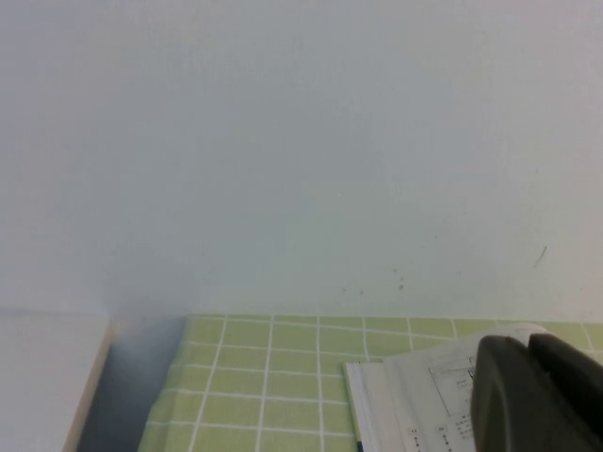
**Question:** Give me the depth of the surface at <593, 228>.
**Answer:** The camera is separated from the surface at <593, 228> by 61.2 cm.

**Question:** Give me the depth of the surface at <565, 104>.
**Answer:** The camera is separated from the surface at <565, 104> by 55.0 cm.

**Question:** Give me the depth of the surface at <183, 373>.
**Answer:** The camera is separated from the surface at <183, 373> by 54.0 cm.

**Question:** Give me the depth of the surface at <181, 301>.
**Answer:** The camera is separated from the surface at <181, 301> by 62.6 cm.

**Question:** Give me the depth of the surface at <568, 400>.
**Answer:** The camera is separated from the surface at <568, 400> by 8.7 cm.

**Question:** Give me the depth of the surface at <214, 373>.
**Answer:** The camera is separated from the surface at <214, 373> by 54.1 cm.

